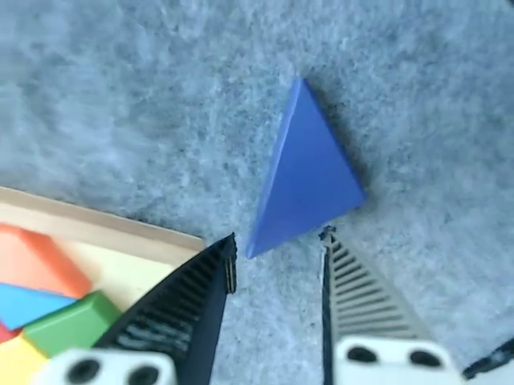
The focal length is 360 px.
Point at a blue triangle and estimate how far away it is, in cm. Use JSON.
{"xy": [311, 188], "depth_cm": 11.5}
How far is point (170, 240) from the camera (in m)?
0.127
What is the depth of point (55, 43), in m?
0.103
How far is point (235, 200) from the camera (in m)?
0.127
